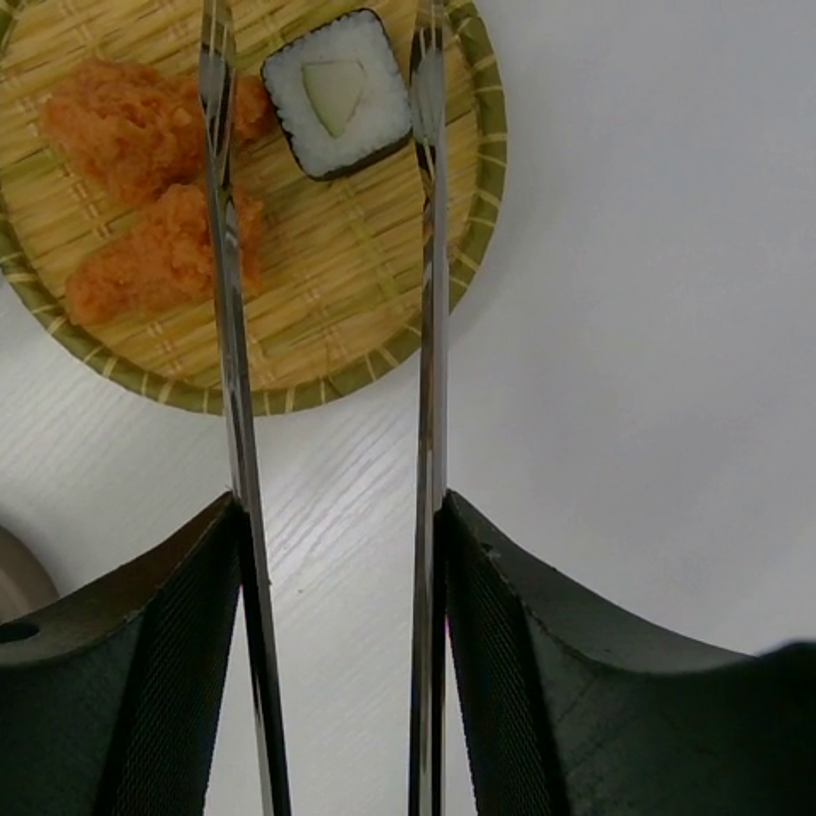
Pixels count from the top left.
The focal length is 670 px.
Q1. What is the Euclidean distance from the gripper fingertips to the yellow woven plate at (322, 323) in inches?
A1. 4.2 inches.

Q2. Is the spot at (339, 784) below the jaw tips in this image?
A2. Yes.

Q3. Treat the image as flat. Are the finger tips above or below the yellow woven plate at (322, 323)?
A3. Below.

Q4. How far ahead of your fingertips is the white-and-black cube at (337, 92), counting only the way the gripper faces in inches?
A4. 5.1 inches.

